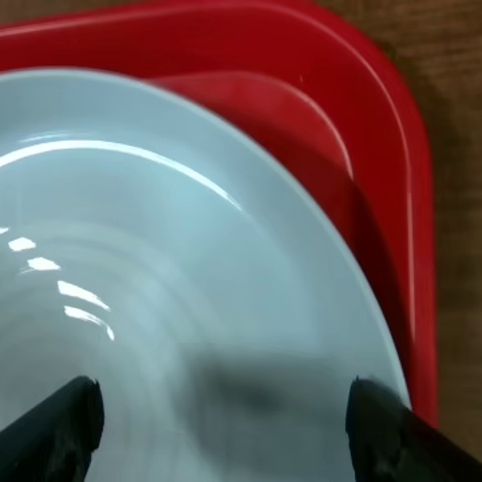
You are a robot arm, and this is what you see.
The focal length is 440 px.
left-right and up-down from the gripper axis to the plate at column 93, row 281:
Left by 3.6 cm, then up by 1.0 cm
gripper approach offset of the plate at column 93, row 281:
3.4 cm
